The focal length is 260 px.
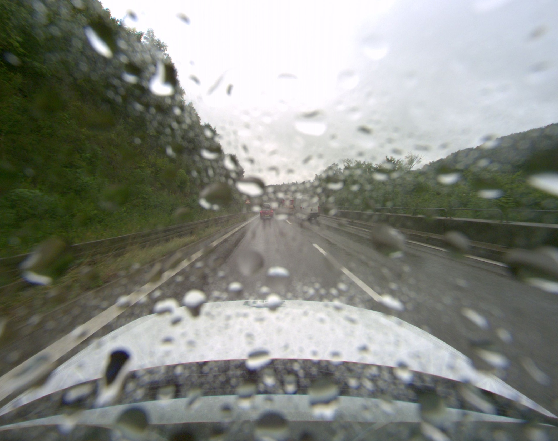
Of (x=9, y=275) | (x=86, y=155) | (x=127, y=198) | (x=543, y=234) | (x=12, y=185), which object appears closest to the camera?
(x=9, y=275)

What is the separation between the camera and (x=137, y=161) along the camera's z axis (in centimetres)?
1836

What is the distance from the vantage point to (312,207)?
2558 cm

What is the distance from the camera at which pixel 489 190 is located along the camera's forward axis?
1456cm

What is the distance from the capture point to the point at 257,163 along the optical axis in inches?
1897

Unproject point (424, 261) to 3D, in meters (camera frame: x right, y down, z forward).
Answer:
(3.73, 1.02, 7.02)

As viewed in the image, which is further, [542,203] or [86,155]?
[542,203]

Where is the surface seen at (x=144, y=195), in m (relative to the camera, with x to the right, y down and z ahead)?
(-8.26, -1.52, 14.97)

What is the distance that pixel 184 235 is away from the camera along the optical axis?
35.5 feet

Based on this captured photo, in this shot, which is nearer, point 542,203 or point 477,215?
point 477,215

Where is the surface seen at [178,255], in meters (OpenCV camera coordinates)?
(-3.15, 1.06, 7.77)

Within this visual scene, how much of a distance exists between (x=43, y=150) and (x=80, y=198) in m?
2.31

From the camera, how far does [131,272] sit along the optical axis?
543 centimetres

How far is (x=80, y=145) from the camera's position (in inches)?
465

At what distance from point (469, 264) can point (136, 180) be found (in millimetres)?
16268

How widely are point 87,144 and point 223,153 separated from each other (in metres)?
49.0

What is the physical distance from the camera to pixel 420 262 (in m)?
6.95

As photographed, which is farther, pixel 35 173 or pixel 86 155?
pixel 86 155

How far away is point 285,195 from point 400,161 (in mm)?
25388

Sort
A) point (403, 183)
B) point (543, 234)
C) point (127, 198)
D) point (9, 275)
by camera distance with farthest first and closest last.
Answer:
point (403, 183), point (127, 198), point (543, 234), point (9, 275)

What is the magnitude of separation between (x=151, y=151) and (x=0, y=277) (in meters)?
19.9

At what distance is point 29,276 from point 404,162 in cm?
4549

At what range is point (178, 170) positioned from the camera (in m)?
28.7
